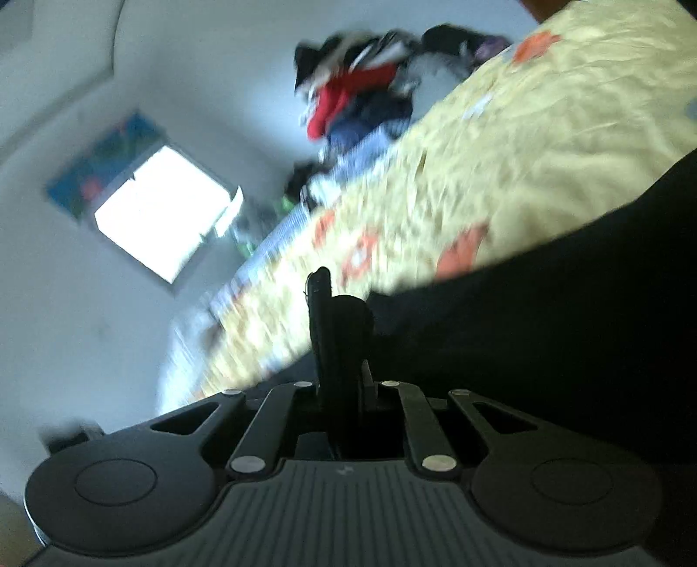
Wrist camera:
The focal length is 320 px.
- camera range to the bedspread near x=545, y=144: 0.2 m
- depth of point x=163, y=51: 2.2 m
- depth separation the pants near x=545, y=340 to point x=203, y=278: 2.2 m
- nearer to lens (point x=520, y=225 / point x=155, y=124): point x=520, y=225
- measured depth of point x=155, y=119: 2.4 m
